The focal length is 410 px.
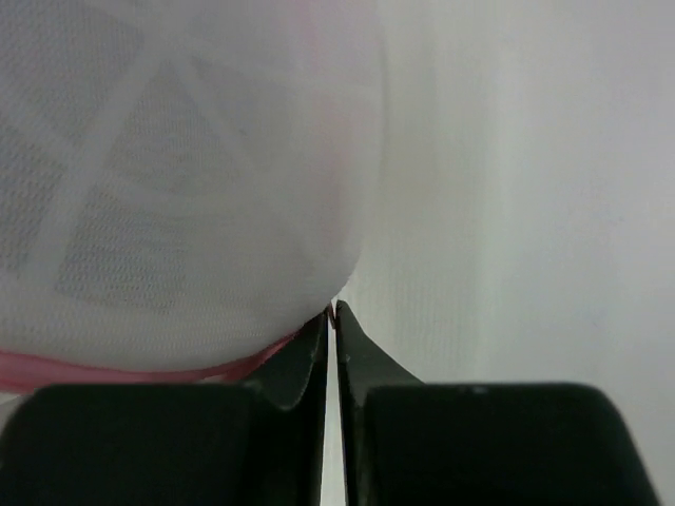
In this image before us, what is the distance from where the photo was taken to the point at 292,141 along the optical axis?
0.18 meters

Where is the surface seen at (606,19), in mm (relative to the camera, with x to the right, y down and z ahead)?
(143, -124, 216)

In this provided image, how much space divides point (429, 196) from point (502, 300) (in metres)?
0.07

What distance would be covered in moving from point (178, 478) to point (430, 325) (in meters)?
0.19

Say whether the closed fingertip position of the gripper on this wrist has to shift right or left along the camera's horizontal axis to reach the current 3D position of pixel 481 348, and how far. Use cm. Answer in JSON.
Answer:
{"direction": "right", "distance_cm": 7.8}

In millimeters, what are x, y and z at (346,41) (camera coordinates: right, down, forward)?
(5, -98, 189)

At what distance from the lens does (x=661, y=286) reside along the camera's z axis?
0.23 metres

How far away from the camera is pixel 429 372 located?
0.21 metres

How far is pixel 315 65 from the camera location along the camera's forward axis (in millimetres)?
184

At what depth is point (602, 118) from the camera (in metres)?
0.22

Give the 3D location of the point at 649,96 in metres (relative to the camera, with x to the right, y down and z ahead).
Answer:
(0.171, -0.086, 0.223)

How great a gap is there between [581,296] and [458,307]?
0.238ft

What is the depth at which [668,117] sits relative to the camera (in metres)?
0.23

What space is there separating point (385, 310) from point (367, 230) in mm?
40

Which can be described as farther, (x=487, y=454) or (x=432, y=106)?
(x=432, y=106)

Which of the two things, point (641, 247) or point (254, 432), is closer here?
point (254, 432)

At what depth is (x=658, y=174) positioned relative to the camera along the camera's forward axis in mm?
227

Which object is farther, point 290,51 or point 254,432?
point 290,51

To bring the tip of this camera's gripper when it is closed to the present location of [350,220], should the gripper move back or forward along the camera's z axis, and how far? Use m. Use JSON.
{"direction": "forward", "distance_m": 0.043}

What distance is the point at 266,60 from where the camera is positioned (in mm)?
176

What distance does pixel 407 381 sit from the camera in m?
0.08

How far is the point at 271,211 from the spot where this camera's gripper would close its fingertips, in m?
0.05

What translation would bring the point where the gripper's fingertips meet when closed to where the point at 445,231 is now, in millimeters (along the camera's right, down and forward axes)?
(57, -32, 57)

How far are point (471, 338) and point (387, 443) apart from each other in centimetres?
19.4

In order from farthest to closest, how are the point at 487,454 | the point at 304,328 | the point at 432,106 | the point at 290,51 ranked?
the point at 432,106, the point at 290,51, the point at 304,328, the point at 487,454

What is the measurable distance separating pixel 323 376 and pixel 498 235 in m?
0.15

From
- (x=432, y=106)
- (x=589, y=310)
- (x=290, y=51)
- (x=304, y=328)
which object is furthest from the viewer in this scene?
(x=589, y=310)
